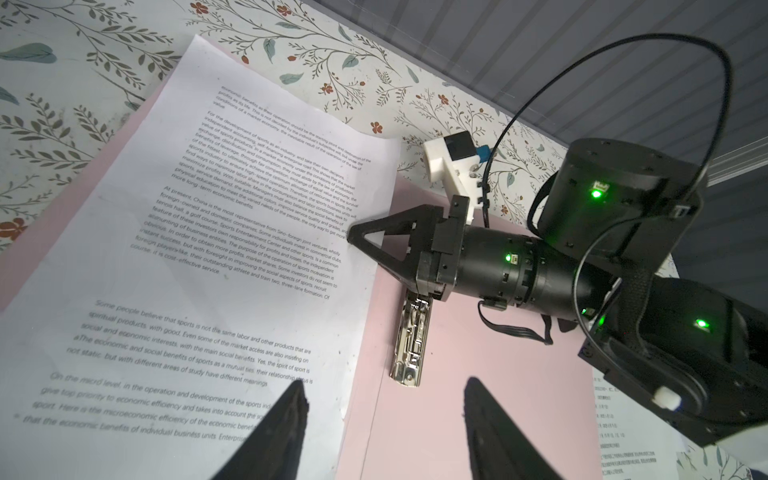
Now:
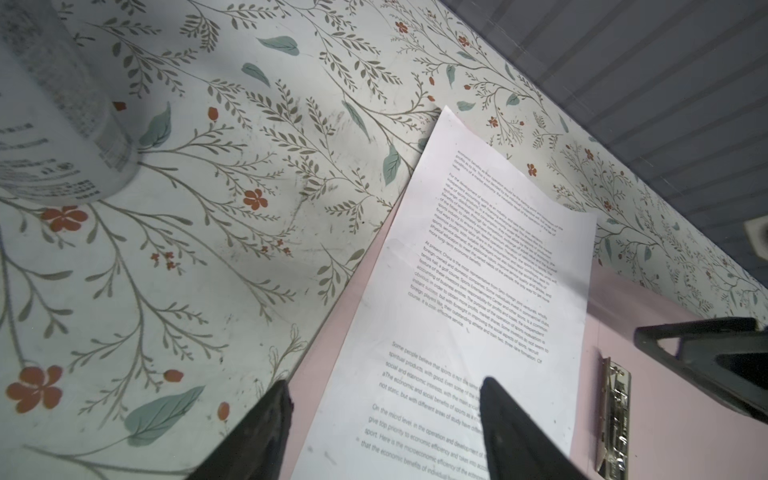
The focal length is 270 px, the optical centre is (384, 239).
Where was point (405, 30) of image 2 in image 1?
[204, 11]
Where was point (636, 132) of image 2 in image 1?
[488, 69]
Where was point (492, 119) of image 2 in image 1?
[326, 86]
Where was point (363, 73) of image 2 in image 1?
[151, 67]
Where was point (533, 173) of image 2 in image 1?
[378, 130]
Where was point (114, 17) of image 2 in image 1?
out of view
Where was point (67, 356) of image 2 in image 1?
out of view
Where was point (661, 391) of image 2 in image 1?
hidden
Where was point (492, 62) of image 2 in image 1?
[322, 26]
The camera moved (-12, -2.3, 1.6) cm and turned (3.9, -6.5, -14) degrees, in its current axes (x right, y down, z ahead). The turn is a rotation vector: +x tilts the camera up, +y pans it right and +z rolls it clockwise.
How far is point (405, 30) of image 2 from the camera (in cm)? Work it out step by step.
Same point in image 1: (204, 11)
Lens distortion: small, but non-square pixels can throw off triangulation
Depth ≈ 29.7 cm
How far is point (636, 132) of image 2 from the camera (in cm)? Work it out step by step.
Same point in image 1: (488, 69)
Lens distortion: small, but non-square pixels can throw off triangulation
Depth ≈ 43.5 cm
